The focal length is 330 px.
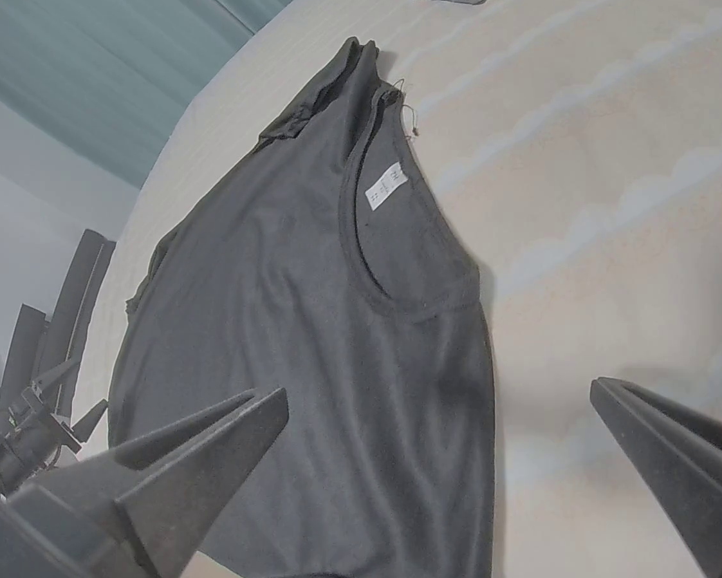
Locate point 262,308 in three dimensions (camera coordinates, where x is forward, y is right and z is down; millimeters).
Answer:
(261, -75, 16)

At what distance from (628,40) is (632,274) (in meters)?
0.149

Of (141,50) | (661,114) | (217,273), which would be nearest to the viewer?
(661,114)

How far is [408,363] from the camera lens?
16.1cm

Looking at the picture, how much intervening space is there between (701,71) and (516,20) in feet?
0.492

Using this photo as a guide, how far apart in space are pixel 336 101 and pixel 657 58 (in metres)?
0.275

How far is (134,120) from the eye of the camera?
176.0 cm

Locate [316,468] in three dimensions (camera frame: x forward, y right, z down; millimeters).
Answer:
(178, -27, 98)

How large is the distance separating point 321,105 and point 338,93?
2.6 centimetres

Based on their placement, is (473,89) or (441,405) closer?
(441,405)

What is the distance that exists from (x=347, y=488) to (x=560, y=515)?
99mm

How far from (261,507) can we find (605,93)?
1.031 ft

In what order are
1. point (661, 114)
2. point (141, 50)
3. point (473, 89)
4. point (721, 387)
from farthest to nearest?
point (141, 50) → point (473, 89) → point (661, 114) → point (721, 387)

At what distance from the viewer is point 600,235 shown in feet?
0.382

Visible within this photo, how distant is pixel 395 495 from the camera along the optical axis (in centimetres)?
14.3

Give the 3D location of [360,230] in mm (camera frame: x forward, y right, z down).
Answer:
(218, -1, -38)

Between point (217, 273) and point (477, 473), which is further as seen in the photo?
point (217, 273)

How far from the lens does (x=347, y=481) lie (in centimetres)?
16.2

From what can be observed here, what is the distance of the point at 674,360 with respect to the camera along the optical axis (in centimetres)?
8.6

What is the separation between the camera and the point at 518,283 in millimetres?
138

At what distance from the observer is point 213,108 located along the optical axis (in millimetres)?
863

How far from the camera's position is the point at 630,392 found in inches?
2.72

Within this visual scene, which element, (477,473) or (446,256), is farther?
(446,256)
